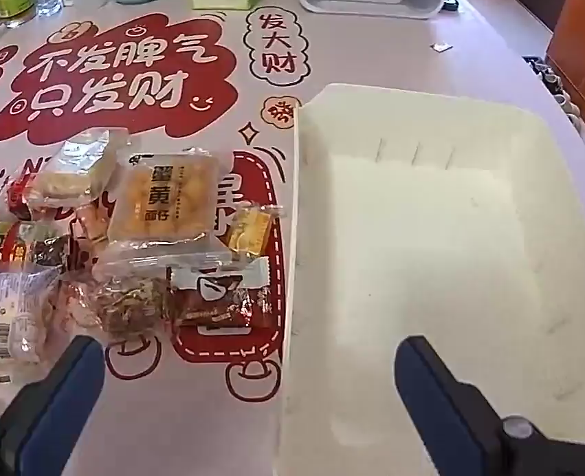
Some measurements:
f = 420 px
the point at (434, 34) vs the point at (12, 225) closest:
The point at (12, 225).
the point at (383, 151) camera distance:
39.3cm.
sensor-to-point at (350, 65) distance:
51.0cm.
